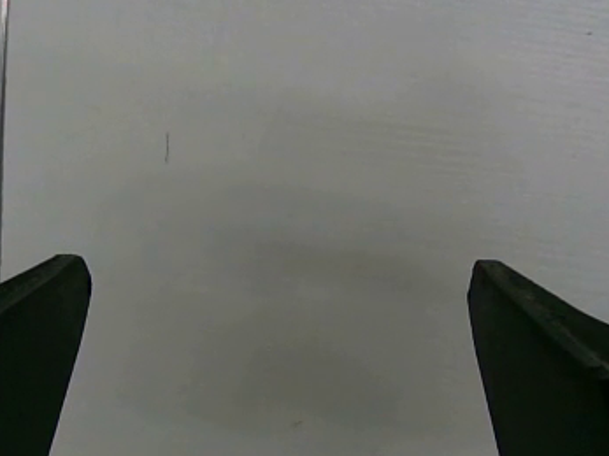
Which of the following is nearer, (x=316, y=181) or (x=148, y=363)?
(x=316, y=181)

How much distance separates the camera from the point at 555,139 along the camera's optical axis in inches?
10.85

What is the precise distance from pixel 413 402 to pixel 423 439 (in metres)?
0.019

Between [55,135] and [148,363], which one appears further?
[148,363]

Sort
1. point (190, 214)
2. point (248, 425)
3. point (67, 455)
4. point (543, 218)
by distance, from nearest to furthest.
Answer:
point (543, 218)
point (190, 214)
point (248, 425)
point (67, 455)

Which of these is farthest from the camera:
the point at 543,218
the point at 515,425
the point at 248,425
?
the point at 248,425

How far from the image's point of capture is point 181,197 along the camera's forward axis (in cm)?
30.9

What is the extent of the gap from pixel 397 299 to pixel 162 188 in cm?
11.5

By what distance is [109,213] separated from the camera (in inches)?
12.48

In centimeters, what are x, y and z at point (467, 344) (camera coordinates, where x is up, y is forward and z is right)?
(-5.1, 30.3, 7.1)

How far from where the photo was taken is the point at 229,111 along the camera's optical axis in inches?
11.64

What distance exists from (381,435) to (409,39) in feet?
0.582

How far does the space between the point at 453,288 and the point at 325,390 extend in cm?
7.6

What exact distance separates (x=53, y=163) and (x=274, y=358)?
136 millimetres

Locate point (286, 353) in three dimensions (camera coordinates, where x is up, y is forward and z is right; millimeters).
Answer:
(-57, 319, -8)

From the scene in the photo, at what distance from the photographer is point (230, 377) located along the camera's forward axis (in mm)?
327

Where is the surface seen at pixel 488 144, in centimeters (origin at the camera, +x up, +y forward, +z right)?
(3.4, 28.1, 7.5)

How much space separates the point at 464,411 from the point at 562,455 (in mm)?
221

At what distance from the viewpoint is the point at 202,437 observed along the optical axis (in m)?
0.337

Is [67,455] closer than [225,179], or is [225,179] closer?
[225,179]

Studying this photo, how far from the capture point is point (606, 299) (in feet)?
0.944

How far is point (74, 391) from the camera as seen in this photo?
34.4 centimetres

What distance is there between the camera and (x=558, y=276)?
0.289 metres
